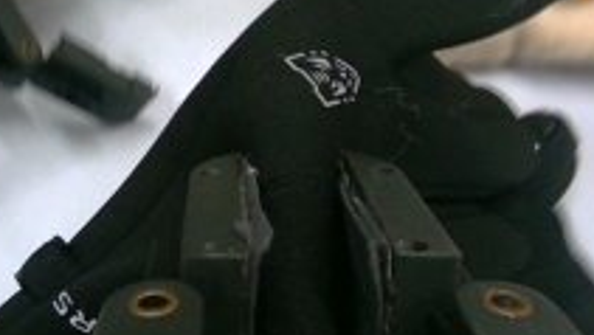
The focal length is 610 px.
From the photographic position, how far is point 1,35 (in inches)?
7.42

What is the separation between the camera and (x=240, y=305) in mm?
75

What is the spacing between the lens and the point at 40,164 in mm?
223

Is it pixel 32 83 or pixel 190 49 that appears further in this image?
pixel 190 49

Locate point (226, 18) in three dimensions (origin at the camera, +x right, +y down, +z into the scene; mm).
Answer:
(-31, -65, 266)

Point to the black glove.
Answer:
(375, 46)

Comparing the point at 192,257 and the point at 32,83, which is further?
the point at 32,83

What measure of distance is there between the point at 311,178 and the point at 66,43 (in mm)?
142

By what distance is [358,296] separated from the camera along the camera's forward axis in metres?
0.084

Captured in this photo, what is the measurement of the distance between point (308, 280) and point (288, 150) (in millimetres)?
22

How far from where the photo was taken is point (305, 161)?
0.097 meters

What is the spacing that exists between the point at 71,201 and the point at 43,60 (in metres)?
0.050

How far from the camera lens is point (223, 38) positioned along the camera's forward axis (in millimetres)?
259

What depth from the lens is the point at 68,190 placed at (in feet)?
0.710

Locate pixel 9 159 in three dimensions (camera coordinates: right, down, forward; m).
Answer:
(-0.111, -0.003, 0.226)

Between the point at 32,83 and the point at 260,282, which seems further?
the point at 32,83

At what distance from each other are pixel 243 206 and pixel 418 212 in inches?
0.94

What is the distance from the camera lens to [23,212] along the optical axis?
0.211 m
